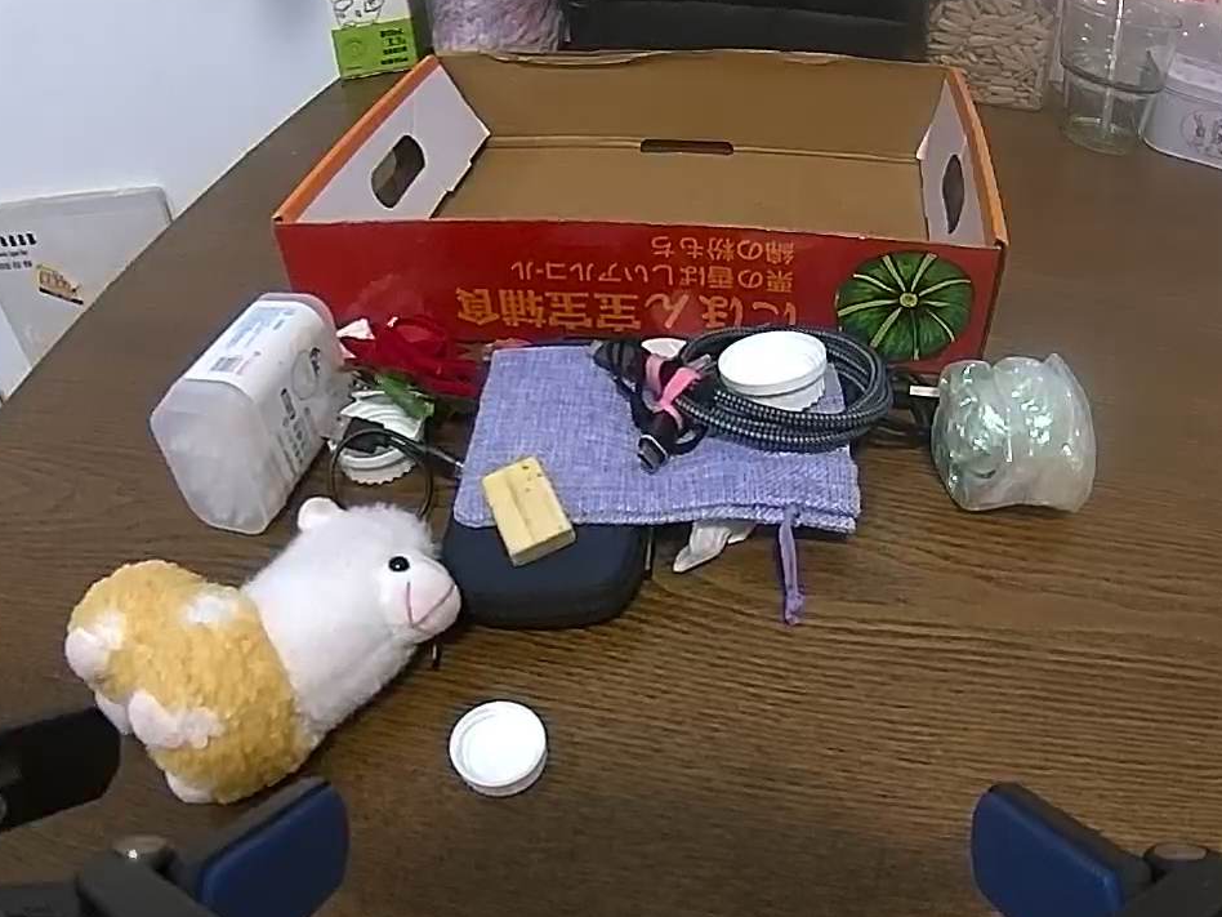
Q1. If the camera pans right, will the plush alpaca seen at [263, 649] drift toward the middle of the frame?
A1. No

Q2. If the plush alpaca seen at [263, 649] is tapped gently on its left side as the camera sees it, so it shifts a bit, are the purple pouch seen at [661, 471] and the plush alpaca seen at [263, 649] further apart or closer together afterwards?
A2. Closer together

